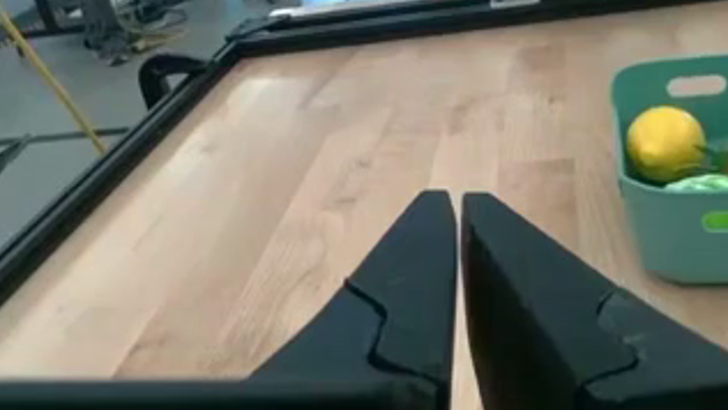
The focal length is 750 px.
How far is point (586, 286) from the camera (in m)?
0.074
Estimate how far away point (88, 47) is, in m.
4.030
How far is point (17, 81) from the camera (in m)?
3.804
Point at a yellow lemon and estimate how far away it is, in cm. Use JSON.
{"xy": [666, 137], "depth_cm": 41.7}
